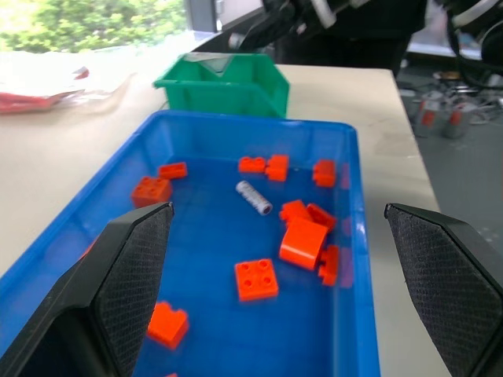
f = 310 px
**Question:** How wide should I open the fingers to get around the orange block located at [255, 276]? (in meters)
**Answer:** 0.03 m

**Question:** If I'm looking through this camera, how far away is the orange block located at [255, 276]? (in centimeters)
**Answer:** 24 cm

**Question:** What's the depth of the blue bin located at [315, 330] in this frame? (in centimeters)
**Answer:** 22 cm

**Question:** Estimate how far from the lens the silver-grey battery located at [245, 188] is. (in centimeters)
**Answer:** 32 cm

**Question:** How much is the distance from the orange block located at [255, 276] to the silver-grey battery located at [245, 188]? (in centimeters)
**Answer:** 10 cm

